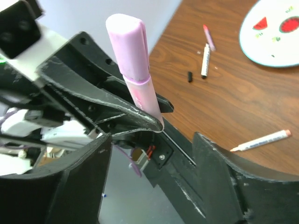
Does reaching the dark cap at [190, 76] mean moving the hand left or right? right
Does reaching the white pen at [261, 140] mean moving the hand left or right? right
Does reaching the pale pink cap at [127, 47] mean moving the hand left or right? left
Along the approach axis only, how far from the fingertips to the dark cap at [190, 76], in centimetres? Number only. 33.8
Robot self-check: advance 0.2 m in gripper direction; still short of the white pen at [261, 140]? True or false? False.
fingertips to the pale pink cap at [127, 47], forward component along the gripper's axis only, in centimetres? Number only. 1.8
